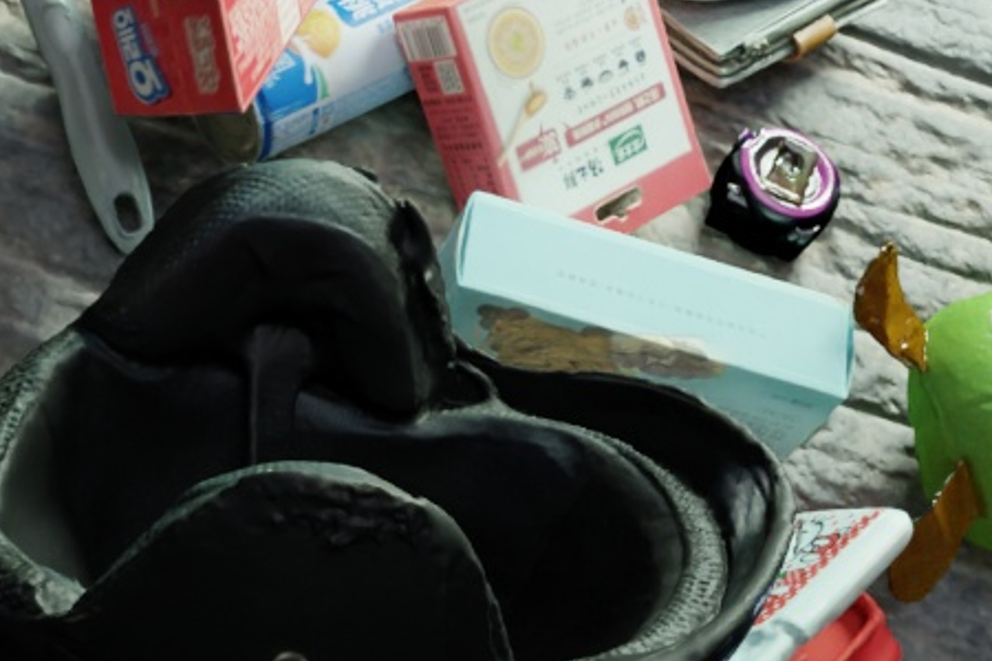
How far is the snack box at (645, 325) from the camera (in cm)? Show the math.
Opposite edges: (438, 252), (850, 388)
Actual size ≈ 18.1 cm
Apparent size = √((850 − 438)² + (388 − 252)²) = 434 px
Focal length ≈ 2020 px
Depth = focal length × actual size ÷ apparent size = 2020 × 18.1 ÷ 434 = 84.2 cm
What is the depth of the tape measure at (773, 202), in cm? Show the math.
Opposite edges: (809, 138), (740, 246)
Actual size ≈ 5.9 cm
Apparent size = √((809 − 740)² + (246 − 138)²) = 128 px
Depth = focal length × actual size ÷ apparent size = 2020 × 5.9 ÷ 128 = 93.1 cm
